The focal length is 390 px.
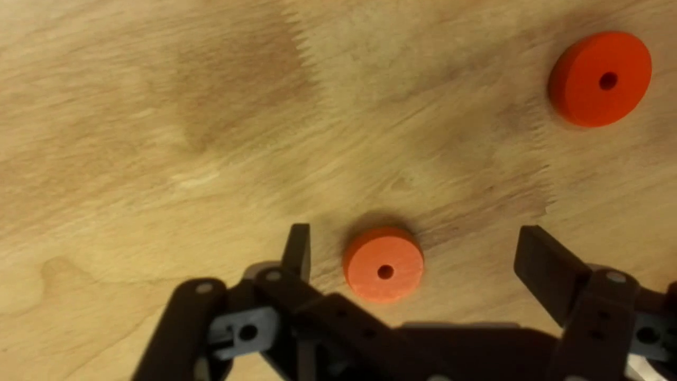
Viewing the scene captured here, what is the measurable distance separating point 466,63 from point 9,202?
195 mm

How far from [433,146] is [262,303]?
0.099 meters

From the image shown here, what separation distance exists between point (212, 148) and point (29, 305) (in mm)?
115

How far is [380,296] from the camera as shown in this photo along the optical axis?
18.1 cm

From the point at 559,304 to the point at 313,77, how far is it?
0.120 metres

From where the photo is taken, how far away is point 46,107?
0.147m

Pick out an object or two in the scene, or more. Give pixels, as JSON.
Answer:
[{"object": "small round light-orange ring", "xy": [383, 253]}, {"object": "redder round ring", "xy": [608, 106]}]

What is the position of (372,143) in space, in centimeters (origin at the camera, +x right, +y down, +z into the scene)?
(1.3, -2.1, 16.4)

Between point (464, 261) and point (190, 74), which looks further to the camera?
point (464, 261)

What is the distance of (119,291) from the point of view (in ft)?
0.588

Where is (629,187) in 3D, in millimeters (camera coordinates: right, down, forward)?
(136, -3, 184)

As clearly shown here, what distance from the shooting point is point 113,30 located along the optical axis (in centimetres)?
14.0

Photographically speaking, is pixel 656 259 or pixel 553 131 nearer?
pixel 553 131

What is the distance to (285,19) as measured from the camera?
0.144 meters

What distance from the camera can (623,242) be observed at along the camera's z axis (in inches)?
7.68

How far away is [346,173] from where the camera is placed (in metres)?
0.168

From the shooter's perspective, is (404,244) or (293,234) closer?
(293,234)

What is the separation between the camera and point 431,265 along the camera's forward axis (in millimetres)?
190
